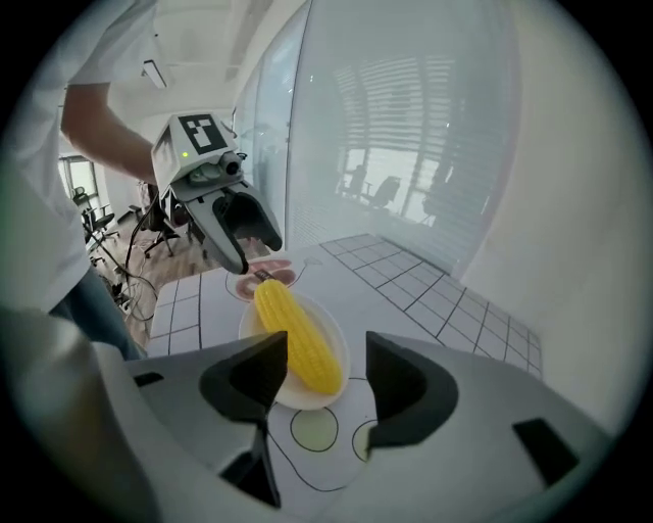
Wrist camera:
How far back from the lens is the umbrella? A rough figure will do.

Not in view

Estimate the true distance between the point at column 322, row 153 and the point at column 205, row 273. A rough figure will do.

67 centimeters

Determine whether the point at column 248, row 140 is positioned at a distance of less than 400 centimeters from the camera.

Yep

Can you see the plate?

Yep

